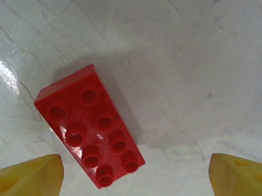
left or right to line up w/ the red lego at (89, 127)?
Left.
